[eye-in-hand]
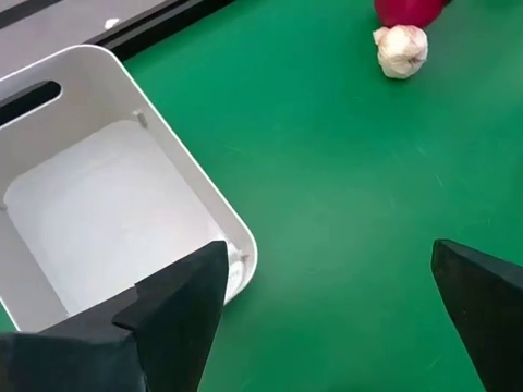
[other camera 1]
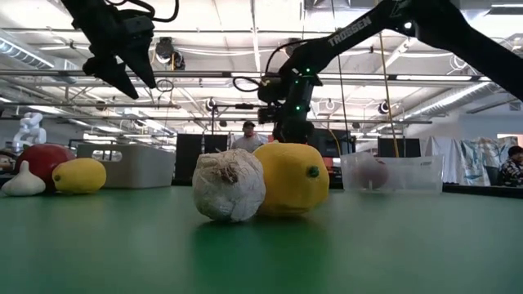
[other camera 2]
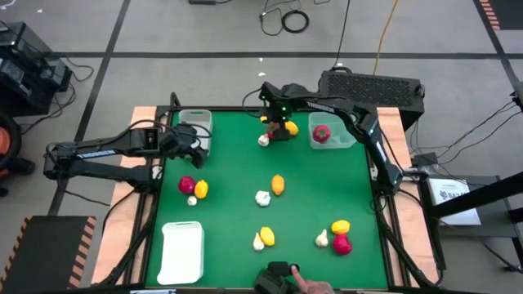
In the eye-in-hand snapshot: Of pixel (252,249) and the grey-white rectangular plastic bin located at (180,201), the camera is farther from the grey-white rectangular plastic bin located at (180,201).
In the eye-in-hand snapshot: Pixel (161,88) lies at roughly 13.0 inches from the camera.
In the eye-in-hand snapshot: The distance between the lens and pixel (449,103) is 12.9 inches.
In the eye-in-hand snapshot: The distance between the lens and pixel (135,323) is 2.5 inches.
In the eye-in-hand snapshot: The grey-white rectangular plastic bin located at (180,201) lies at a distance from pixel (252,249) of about 4.3 inches.
